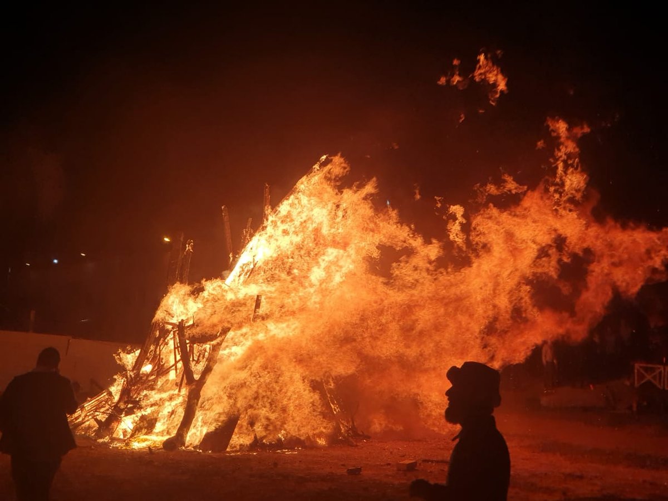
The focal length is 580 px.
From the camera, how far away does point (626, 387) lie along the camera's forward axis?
21.5m

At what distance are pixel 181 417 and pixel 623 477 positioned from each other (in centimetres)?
871

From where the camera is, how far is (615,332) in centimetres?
2564

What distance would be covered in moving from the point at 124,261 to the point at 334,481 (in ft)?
86.9

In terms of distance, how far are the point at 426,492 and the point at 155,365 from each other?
1192 cm

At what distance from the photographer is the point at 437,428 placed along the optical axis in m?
15.0

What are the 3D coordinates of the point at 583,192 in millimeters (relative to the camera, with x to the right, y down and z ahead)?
(5206, -1201, 12172)

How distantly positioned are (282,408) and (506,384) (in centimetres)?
1622

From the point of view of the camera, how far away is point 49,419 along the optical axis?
5.09m

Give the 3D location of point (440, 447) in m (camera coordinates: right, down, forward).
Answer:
(2.36, 4.37, 12.97)

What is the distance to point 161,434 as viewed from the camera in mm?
12656

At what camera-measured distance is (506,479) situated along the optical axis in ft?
10.3

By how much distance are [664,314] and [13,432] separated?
25004 mm

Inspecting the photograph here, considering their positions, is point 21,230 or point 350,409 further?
point 21,230

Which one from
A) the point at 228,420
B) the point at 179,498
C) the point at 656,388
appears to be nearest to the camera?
the point at 179,498

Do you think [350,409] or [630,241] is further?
[350,409]

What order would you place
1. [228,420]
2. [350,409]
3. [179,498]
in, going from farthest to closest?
[350,409] > [228,420] > [179,498]

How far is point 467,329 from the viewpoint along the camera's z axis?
13.6 m

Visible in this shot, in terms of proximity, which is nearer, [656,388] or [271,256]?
[271,256]

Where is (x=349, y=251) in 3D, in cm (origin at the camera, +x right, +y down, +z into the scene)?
(35, 3, 1328)

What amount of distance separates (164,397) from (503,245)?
8.27 metres

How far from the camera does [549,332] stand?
14.2 metres

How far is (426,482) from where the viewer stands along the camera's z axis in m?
3.13
